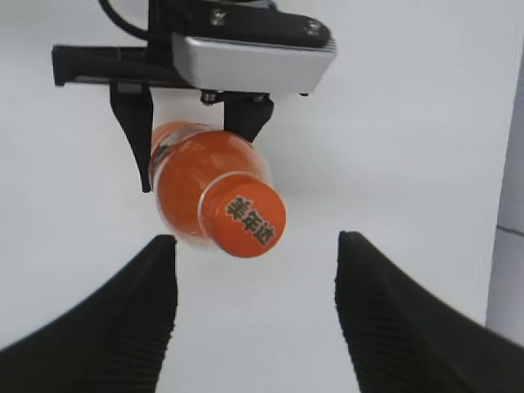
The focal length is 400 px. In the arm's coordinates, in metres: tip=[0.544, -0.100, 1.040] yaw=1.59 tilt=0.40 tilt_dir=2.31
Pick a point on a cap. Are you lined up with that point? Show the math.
Cap: at (244, 214)
Spot straight below the gripper: (234, 238)
Gap right in the picture ≈ 0.004 m
Gap up in the picture ≈ 0.009 m
Picture right, in the arm's axes = (cos(yaw), sin(yaw)) = (cos(1.59), sin(1.59)) = (-0.019, 1.000)
Picture up, in the arm's axes = (-sin(yaw), cos(yaw)) = (-1.000, -0.019)
Move = gap right × picture right + gap up × picture up = 0.004 × (-0.019, 1.000) + 0.009 × (-1.000, -0.019) = (-0.009, 0.004) m
Target = tip + move = (0.544, -0.100) + (-0.009, 0.004) = (0.535, -0.096) m
Distance to move = √((-0.009)² + 0.004²) = 0.010 m
Lined up (within 0.02 m)? 0.010 < 0.02, so yes
